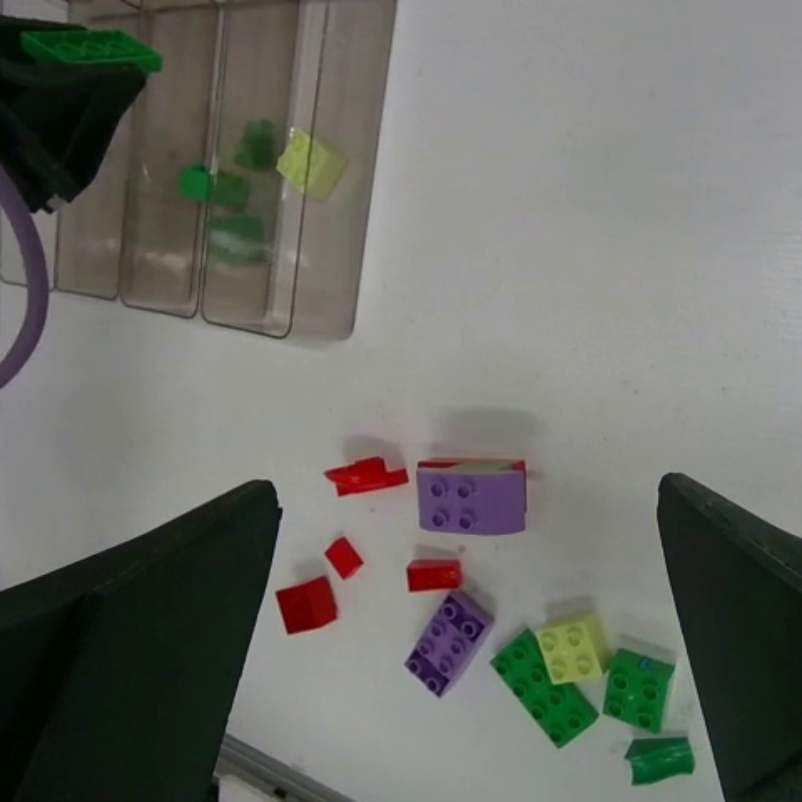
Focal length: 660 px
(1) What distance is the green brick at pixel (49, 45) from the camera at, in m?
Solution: 0.345 meters
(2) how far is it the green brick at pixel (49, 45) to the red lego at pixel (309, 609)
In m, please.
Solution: 0.360 meters
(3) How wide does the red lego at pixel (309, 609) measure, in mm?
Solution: 37 millimeters
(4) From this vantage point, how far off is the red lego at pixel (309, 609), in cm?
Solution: 44.4 centimeters
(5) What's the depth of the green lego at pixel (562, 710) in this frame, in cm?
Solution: 37.7 centimeters
